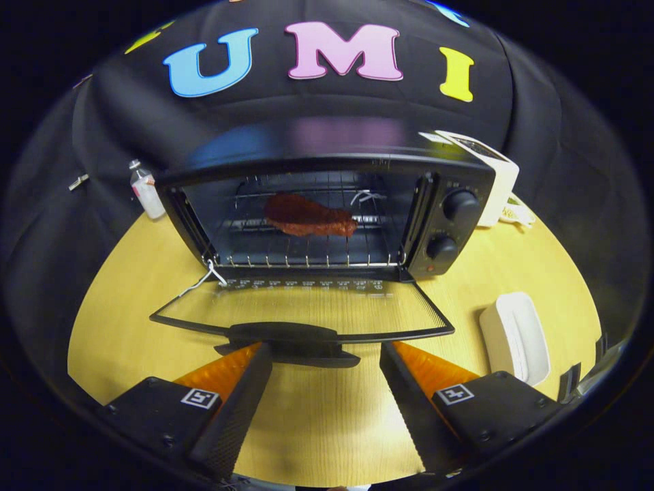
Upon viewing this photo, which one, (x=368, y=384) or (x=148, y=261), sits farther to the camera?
(x=148, y=261)

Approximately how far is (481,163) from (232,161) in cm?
21.7

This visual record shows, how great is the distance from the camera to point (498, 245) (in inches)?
13.05

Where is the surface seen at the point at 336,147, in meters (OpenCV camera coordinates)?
(0.008, -0.091, 0.164)

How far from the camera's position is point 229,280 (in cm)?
28.4

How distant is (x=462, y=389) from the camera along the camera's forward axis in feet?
0.197

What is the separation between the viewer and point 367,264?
0.911 feet

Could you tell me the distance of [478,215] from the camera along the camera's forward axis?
18.6 cm

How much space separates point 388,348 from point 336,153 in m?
0.159

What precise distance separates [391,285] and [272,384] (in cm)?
20.2

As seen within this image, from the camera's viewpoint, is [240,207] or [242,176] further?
[240,207]

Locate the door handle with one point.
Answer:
(289,339)

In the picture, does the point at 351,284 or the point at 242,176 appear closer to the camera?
the point at 242,176

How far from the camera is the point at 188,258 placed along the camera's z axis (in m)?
0.333

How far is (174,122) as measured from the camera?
468mm

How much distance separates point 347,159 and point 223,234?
0.210 metres

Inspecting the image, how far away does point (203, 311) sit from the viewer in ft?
0.844

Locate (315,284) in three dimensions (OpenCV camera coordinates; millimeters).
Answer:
(-14, 58, 285)
